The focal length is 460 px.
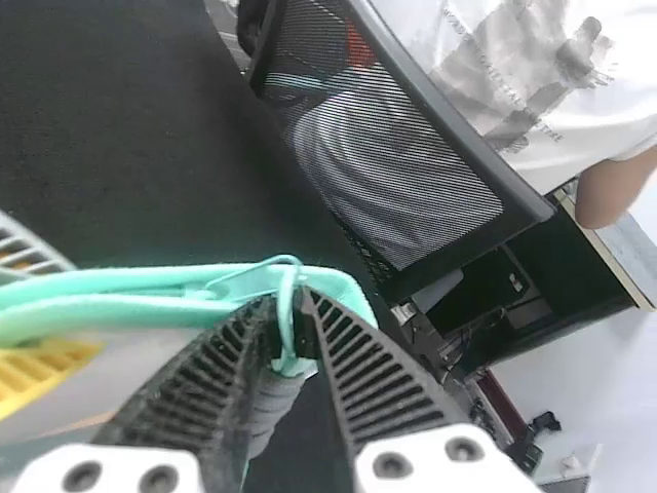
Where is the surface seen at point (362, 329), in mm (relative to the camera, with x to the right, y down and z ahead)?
(10, 21, 109)

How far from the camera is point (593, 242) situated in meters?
1.134

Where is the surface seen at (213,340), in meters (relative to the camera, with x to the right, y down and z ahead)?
(-0.025, 0.023, 0.108)

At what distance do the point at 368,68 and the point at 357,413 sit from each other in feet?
1.761

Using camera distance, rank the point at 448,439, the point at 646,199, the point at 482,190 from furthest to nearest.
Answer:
the point at 646,199 > the point at 482,190 > the point at 448,439

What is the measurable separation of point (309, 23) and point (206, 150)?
0.227m

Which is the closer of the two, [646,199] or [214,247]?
[214,247]

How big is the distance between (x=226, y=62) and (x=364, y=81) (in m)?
0.185

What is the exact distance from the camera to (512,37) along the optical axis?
59.0cm

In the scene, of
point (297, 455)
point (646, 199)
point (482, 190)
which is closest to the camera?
point (297, 455)

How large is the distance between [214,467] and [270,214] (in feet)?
1.393

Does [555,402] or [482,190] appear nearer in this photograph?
[482,190]

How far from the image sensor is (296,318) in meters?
0.128

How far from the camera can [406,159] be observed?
571 millimetres

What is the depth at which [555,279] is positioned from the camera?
1219mm

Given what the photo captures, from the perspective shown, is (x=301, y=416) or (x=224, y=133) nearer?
(x=301, y=416)

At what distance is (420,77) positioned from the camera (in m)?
0.495

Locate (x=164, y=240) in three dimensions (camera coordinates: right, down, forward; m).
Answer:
(-0.131, 0.001, 0.393)

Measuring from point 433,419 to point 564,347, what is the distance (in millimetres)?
1429

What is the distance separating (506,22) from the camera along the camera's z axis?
592 millimetres

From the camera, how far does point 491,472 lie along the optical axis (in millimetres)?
72

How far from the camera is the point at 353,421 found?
0.084 m

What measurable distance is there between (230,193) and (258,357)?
14.92 inches
